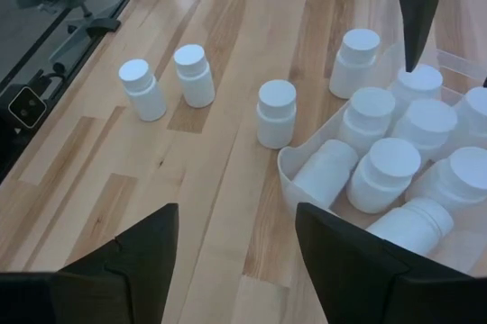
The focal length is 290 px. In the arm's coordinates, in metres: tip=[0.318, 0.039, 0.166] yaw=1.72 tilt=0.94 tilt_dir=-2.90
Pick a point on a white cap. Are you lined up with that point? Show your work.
White cap: at (278, 94)
Going straight down, the gripper lands at: (248, 294)
Offset right in the image ≈ 0.041 m
Offset up in the image ≈ 0.167 m
Image right, in the arm's axes = (cos(yaw), sin(yaw)) = (cos(1.72), sin(1.72)) = (-0.149, 0.989)
Image up, in the arm's axes = (-sin(yaw), cos(yaw)) = (-0.989, -0.149)
Move = offset right · image right + offset up · image up = 0.041 · (-0.149, 0.989) + 0.167 · (-0.989, -0.149) = (-0.171, 0.016) m
Goal = tip + move = (0.318, 0.039) + (-0.171, 0.016) = (0.147, 0.055) m
Distance to move = √((-0.171)² + 0.016²) = 0.172 m
Lined up (within 0.02 m)? 0.172 ≥ 0.02, so no
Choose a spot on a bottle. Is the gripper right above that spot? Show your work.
Bottle: at (142, 89)
Going straight down, the gripper lands at: (248, 294)
Offset right in the image ≈ -0.107 m
Offset up in the image ≈ 0.212 m
Image right, in the arm's axes = (cos(yaw), sin(yaw)) = (cos(1.72), sin(1.72)) = (-0.149, 0.989)
Image up, in the arm's axes = (-sin(yaw), cos(yaw)) = (-0.989, -0.149)
Move = offset right · image right + offset up · image up = -0.107 · (-0.149, 0.989) + 0.212 · (-0.989, -0.149) = (-0.194, -0.137) m
Goal = tip + move = (0.318, 0.039) + (-0.194, -0.137) = (0.124, -0.098) m
Distance to move = √((-0.194)² + (-0.137)²) = 0.237 m
Lined up (within 0.02 m)? 0.237 ≥ 0.02, so no
